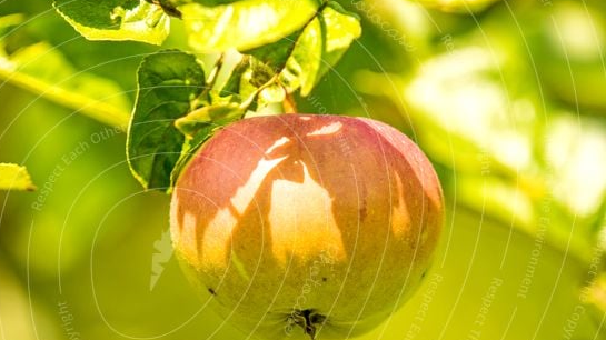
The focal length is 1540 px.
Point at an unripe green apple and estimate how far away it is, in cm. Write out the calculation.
Pixel: (306, 223)
Endpoints: (170, 226), (441, 219)
Apparent size = √((441 − 170)² + (226 − 219)²) = 271 px
Actual size ≈ 6.9 cm
Distance from the camera = focal length × actual size ÷ apparent size = 1540 × 6.9 ÷ 271 = 39.2 cm
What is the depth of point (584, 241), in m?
0.49
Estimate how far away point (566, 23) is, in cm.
51.7
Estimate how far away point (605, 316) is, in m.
0.50
